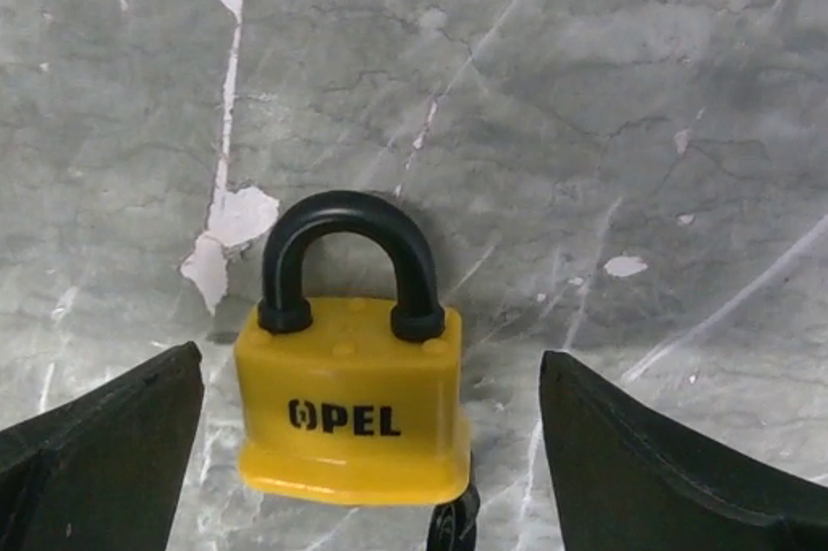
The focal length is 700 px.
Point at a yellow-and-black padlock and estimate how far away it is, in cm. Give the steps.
Pixel: (345, 359)
Edge pixels: (243, 399), (458, 390)
Apparent size = sqrt((458 - 243)^2 + (399 - 390)^2) = 215 px
True size ≈ 4.2 cm
Depth = focal length * true size / apparent size = 700 * 4.2 / 215 = 13.7 cm
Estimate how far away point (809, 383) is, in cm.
16.5
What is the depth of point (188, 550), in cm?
20.5
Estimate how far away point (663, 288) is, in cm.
15.0
